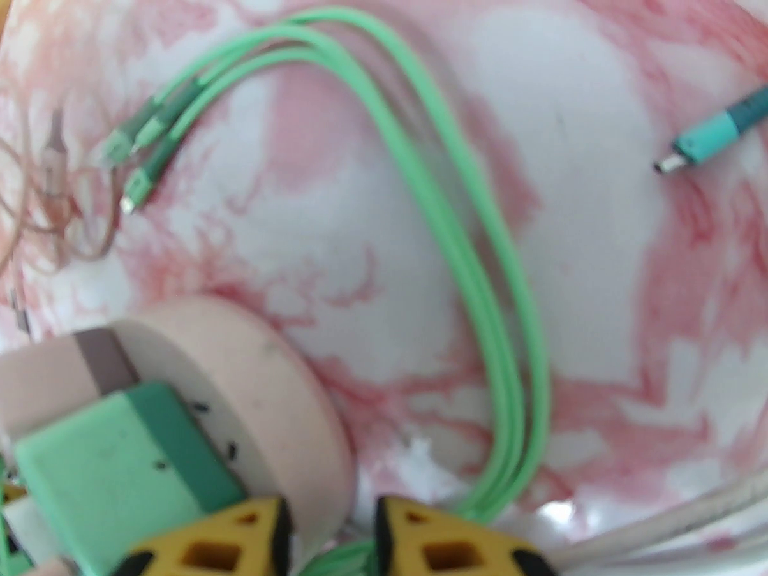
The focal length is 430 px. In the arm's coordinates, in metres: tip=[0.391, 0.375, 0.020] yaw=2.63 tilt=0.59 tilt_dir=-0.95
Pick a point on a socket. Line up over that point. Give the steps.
Socket: pixel (251, 376)
Going straight down, the gripper lands at: (388, 471)
Offset right in the picture: about -0.027 m
Offset up in the picture: about 0.030 m
Picture right, in the arm's axes = (cos(yaw), sin(yaw)) = (cos(2.63), sin(2.63)) = (-0.872, 0.490)
Picture up, in the arm's axes = (-sin(yaw), cos(yaw)) = (-0.490, -0.872)
Move = offset right * picture right + offset up * picture up = -0.027 * (-0.872, 0.490) + 0.030 * (-0.490, -0.872) = (0.009, -0.039) m
Target = tip + move = (0.391, 0.375) + (0.009, -0.039) = (0.400, 0.336) m
Distance to move = sqrt(0.009^2 + (-0.039)^2) = 0.040 m
Lined up before moving (within 0.02 m)? 0.040 >= 0.02, so no
